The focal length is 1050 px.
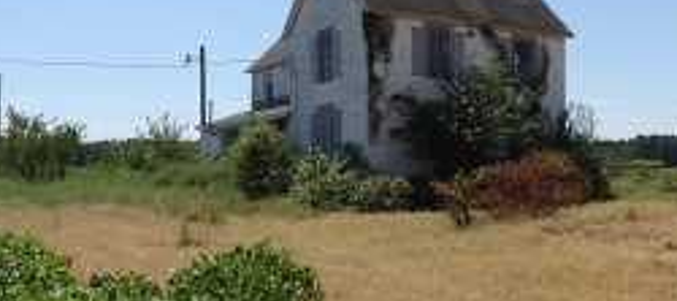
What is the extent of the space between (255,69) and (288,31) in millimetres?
5945

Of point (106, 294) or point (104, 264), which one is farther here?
point (104, 264)

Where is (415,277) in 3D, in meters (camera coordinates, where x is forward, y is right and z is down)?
(13.16, 0.92, 1.56)

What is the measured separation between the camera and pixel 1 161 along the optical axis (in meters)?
39.3

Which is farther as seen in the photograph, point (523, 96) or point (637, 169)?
point (637, 169)

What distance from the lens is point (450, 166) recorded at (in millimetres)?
29316

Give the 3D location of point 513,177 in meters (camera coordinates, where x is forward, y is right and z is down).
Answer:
(21.35, 3.37, 0.53)

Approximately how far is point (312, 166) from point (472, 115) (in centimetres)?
455

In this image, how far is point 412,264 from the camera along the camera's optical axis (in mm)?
14619

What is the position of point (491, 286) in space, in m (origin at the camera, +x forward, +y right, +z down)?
(12.55, 1.74, 1.57)

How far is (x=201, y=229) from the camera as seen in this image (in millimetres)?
19566

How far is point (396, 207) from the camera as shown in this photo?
86.6 ft

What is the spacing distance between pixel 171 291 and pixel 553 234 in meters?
10.1

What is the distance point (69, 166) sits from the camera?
141 feet

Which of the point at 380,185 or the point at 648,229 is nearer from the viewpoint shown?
the point at 648,229

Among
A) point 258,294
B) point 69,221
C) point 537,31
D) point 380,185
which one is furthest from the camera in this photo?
point 537,31

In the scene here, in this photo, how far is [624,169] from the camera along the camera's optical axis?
37.6 m

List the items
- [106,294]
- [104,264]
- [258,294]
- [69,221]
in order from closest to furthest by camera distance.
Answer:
[106,294]
[258,294]
[104,264]
[69,221]

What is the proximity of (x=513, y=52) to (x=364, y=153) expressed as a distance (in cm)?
632

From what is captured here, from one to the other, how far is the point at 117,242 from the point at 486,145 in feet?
47.1

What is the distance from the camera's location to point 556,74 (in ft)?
113

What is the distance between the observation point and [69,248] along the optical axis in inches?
608

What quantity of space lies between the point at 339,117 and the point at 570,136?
652 cm
